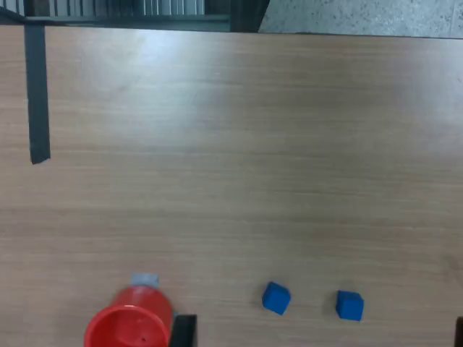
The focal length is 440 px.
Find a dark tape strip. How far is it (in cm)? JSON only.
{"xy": [35, 94], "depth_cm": 51.3}
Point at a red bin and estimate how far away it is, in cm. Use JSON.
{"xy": [131, 325], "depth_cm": 55.2}
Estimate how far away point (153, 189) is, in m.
0.53
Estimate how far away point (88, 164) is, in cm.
52.6
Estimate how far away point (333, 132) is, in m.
0.52
